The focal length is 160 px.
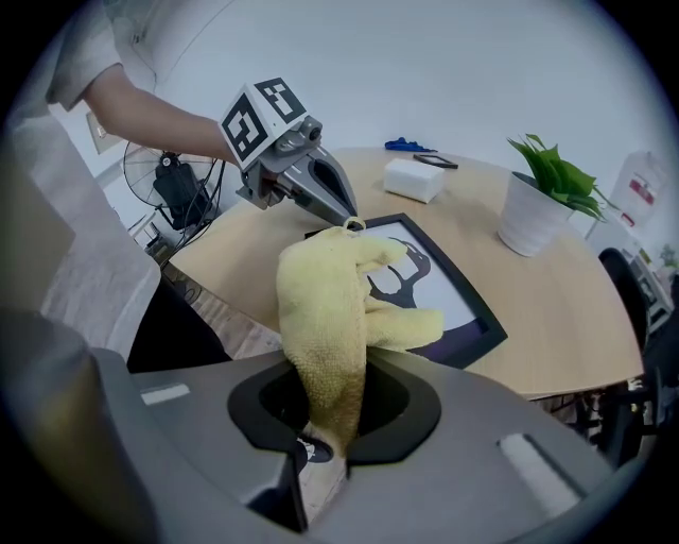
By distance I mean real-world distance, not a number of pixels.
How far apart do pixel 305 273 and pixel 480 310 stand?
0.163 meters

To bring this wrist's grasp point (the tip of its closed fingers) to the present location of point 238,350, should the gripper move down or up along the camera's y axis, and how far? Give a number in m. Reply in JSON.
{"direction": "down", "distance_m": 0.462}

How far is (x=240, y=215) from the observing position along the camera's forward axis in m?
0.328

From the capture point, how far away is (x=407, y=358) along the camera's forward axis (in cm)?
7.8

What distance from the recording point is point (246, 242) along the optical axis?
245 millimetres

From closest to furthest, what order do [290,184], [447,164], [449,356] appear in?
[449,356] < [290,184] < [447,164]

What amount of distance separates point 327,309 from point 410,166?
1.024 ft

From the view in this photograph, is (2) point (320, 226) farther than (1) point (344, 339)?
Yes

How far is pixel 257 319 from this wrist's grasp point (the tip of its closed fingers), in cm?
8.8

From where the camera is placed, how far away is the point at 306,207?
0.185 m

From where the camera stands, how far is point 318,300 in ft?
0.291

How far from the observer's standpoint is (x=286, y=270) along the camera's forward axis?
0.099 meters

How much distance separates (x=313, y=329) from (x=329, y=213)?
142mm

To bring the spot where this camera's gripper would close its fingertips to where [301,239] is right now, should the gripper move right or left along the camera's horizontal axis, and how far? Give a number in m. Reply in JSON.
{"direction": "left", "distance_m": 0.050}

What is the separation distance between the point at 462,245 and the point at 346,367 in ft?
0.697

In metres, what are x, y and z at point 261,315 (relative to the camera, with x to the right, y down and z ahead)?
(-0.081, 0.049, 0.151)

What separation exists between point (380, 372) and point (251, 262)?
0.680ft

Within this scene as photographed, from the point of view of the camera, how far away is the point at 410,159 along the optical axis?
525 millimetres

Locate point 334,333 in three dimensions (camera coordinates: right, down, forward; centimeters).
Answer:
(-0.3, 3.4, 8.1)

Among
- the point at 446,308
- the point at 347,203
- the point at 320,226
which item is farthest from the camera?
the point at 320,226

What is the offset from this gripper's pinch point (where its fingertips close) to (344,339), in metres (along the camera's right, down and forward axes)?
(0.009, -0.015, -0.027)

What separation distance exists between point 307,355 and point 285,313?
27mm

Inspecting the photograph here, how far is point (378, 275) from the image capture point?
16.3cm

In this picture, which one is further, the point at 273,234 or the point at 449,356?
the point at 273,234

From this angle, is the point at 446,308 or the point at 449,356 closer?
the point at 449,356

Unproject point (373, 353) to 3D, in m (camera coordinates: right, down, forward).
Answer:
(0.020, 0.050, 0.085)

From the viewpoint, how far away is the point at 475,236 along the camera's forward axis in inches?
7.71
